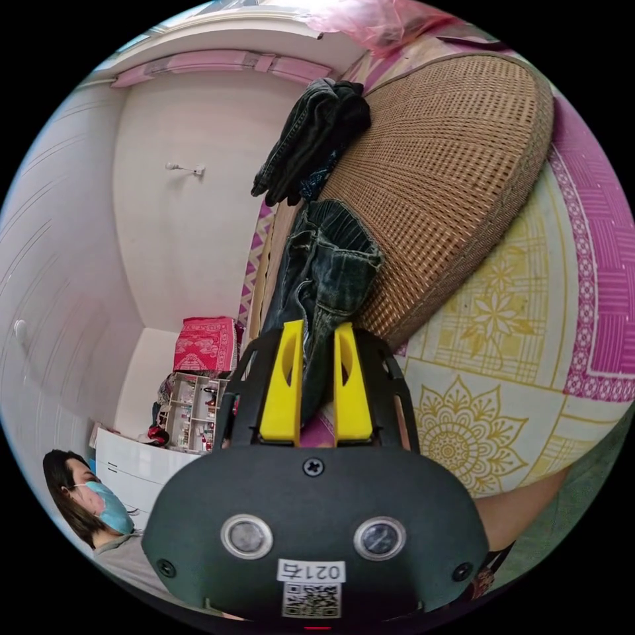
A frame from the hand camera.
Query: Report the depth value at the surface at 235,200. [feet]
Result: Maybe 7.6 ft.
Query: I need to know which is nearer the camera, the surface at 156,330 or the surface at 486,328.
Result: the surface at 486,328
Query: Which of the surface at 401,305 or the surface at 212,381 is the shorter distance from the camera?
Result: The surface at 401,305, it seems.
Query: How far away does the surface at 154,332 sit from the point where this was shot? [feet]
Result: The surface at 154,332 sits about 12.7 ft away.
